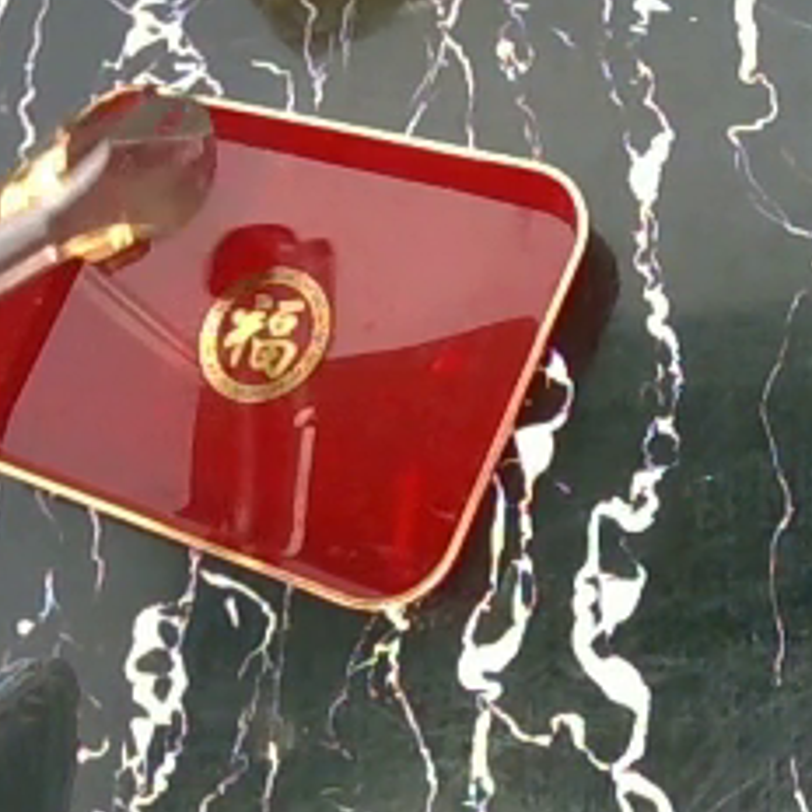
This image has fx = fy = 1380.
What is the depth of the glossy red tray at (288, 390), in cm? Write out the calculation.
True size ≈ 16.8 cm
Edge pixels: (178, 540), (340, 127)
Size in pixels = √((340 − 178)² + (540 − 127)²) = 444 px
Depth = focal length × true size / size in pixels = 1380 × 16.8 / 444 = 52.2 cm
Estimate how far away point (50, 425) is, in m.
0.548
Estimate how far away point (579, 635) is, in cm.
44.6
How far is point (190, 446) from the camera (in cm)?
51.9
